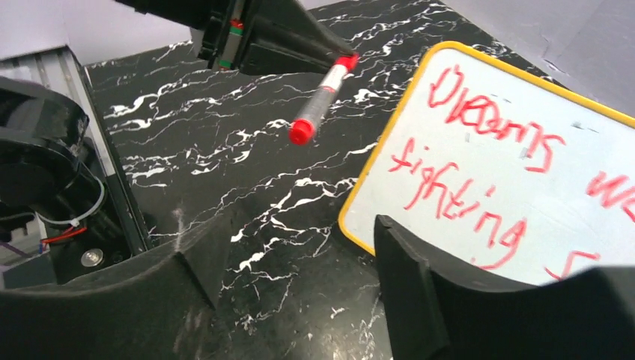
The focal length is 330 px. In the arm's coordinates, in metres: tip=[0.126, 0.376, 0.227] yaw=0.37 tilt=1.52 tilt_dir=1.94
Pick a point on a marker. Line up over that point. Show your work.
Marker: pixel (307, 123)
Going straight down, the gripper lands at: (298, 330)
Gap right in the image ≈ 0.003 m
Gap up in the image ≈ 0.034 m
Image right, in the arm's axes = (cos(yaw), sin(yaw)) = (cos(0.37), sin(0.37)) = (0.932, 0.362)
Image up, in the arm's axes = (-sin(yaw), cos(yaw)) = (-0.362, 0.932)
Move = gap right × image right + gap up × image up = 0.003 × (0.932, 0.362) + 0.034 × (-0.362, 0.932) = (-0.010, 0.033) m
New position = tip + move = (0.126, 0.376) + (-0.010, 0.033) = (0.116, 0.409) m
Distance to move = √((-0.010)² + 0.033²) = 0.034 m
Lined up before moving (within 0.02 m)? 0.034 ≥ 0.02, so no
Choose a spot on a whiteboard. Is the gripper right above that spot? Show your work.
Whiteboard: pixel (499, 170)
Going straight down, the gripper lands at: (298, 330)
Gap right in the image ≈ 0.167 m
Gap up in the image ≈ 0.096 m
Image right, in the arm's axes = (cos(yaw), sin(yaw)) = (cos(0.37), sin(0.37)) = (0.932, 0.362)
Image up, in the arm's axes = (-sin(yaw), cos(yaw)) = (-0.362, 0.932)
Move = gap right × image right + gap up × image up = 0.167 × (0.932, 0.362) + 0.096 × (-0.362, 0.932) = (0.121, 0.150) m
New position = tip + move = (0.126, 0.376) + (0.121, 0.150) = (0.247, 0.526) m
Distance to move = √(0.121² + 0.150²) = 0.193 m
Lined up (within 0.02 m)? 0.193 ≥ 0.02, so no
